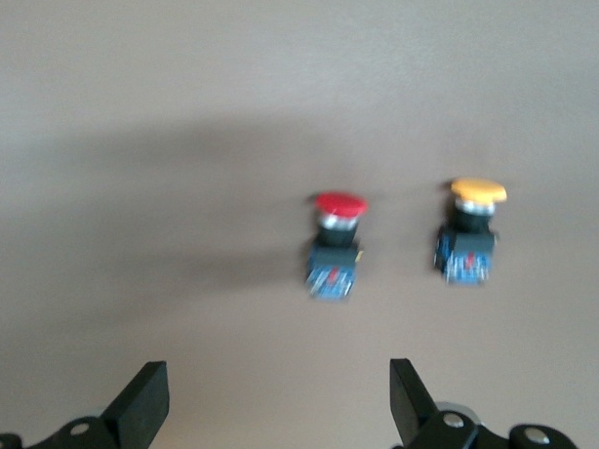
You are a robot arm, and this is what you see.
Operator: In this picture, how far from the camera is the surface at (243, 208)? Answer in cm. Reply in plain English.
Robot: Relative to the camera, the surface at (243, 208) sits at a depth of 29.5 centimeters.
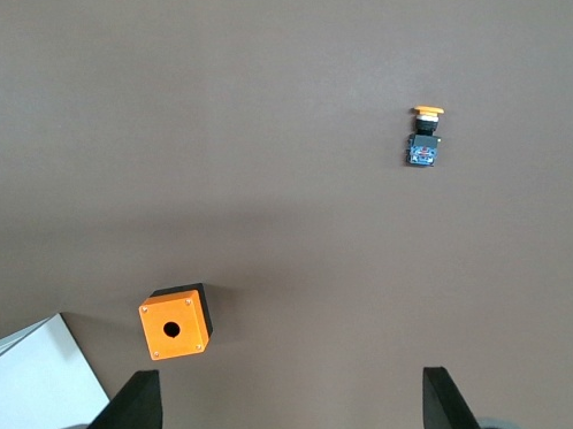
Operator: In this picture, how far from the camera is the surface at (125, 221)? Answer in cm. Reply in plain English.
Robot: Relative to the camera, the surface at (125, 221) sits at a depth of 63.8 centimeters.
